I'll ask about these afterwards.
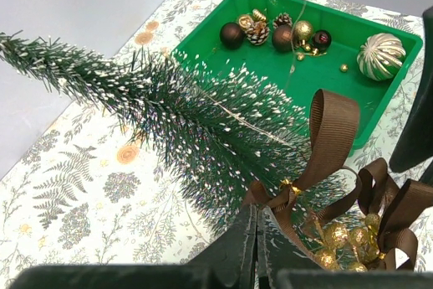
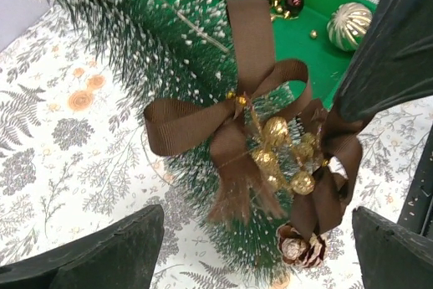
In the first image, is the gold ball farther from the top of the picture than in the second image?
yes
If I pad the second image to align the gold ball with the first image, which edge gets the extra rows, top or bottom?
top
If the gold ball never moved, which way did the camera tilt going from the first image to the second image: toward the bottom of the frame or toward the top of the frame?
toward the bottom of the frame
